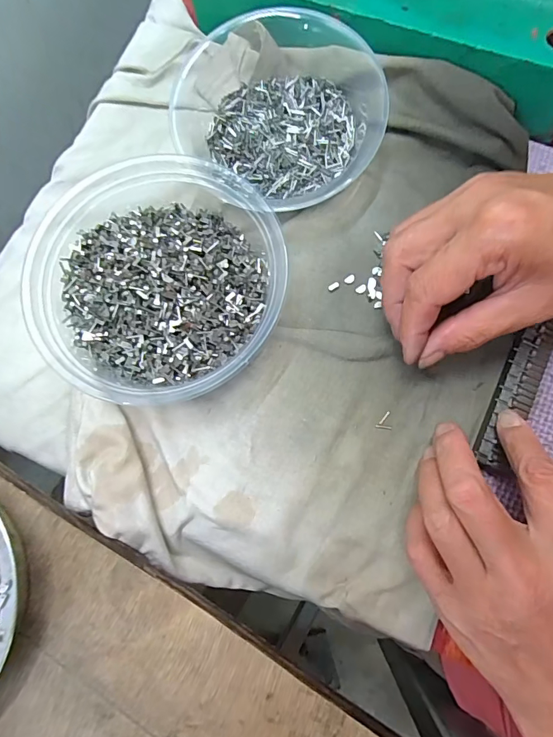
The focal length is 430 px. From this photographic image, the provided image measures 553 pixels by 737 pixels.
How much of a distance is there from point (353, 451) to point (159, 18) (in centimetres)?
35.1

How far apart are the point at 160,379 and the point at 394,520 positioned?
14.7 centimetres

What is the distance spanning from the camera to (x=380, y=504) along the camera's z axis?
236 mm

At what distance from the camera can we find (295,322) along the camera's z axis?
261 millimetres

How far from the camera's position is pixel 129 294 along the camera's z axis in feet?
0.737

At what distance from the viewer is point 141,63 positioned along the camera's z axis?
318mm

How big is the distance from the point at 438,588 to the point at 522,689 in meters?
0.049

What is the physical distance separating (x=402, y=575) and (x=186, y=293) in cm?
18.8

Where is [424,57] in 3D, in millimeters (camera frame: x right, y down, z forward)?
(90, -189, 262)

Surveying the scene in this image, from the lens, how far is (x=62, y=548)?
8.39 inches

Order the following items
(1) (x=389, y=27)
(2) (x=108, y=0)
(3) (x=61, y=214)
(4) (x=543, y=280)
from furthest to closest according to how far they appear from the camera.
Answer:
(2) (x=108, y=0) > (1) (x=389, y=27) > (3) (x=61, y=214) > (4) (x=543, y=280)

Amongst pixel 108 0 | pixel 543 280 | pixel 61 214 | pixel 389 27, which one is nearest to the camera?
pixel 543 280

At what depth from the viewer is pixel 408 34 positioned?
256mm

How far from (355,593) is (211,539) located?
0.274 ft

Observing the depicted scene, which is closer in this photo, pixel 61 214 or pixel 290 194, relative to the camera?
pixel 61 214

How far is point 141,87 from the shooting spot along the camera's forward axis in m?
0.317

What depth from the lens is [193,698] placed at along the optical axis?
0.643 feet

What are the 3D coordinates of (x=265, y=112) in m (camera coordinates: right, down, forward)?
(-0.007, -0.164, 0.276)

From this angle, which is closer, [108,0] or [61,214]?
[61,214]

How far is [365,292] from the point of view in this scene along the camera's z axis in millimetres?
263

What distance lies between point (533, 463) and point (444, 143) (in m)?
0.199

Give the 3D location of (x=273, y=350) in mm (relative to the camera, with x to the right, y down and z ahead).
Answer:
(-2, -11, 258)
